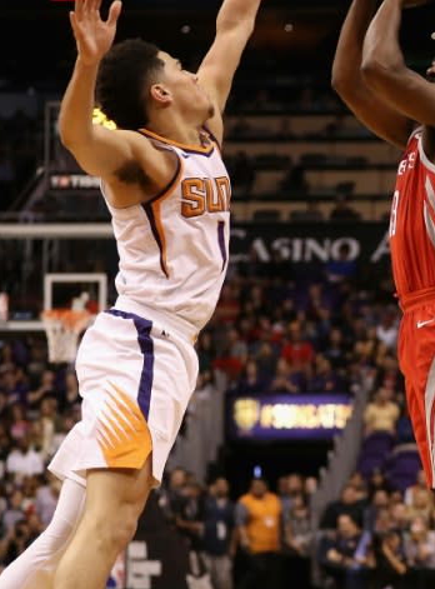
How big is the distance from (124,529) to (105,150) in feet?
3.82

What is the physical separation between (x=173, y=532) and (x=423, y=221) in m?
10.6

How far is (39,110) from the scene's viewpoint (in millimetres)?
27882

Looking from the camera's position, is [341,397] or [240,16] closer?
[240,16]

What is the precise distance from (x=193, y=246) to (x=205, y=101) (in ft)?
1.80

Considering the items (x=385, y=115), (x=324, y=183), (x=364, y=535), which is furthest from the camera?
(x=324, y=183)

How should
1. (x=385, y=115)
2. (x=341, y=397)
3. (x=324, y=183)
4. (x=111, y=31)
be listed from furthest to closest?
(x=324, y=183) > (x=341, y=397) > (x=385, y=115) > (x=111, y=31)

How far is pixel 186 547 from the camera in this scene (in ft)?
51.1

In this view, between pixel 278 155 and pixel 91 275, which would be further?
pixel 278 155

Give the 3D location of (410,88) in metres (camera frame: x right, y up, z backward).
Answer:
(0.63, 0.68, -5.19)

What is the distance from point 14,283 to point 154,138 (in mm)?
12601

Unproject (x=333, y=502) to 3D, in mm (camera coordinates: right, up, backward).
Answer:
(1234, -2215, -16777)

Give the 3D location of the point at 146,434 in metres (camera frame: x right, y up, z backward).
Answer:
(-0.22, -0.44, -4.91)

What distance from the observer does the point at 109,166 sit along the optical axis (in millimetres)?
4907

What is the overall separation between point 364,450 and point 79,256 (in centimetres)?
398

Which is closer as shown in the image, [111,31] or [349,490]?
[111,31]

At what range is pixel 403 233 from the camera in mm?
5546

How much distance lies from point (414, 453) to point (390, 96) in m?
12.6

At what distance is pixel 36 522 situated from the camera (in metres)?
16.2

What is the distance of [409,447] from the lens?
57.5ft

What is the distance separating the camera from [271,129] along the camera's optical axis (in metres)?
26.8

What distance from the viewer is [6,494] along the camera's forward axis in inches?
672

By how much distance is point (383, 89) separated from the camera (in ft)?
17.2
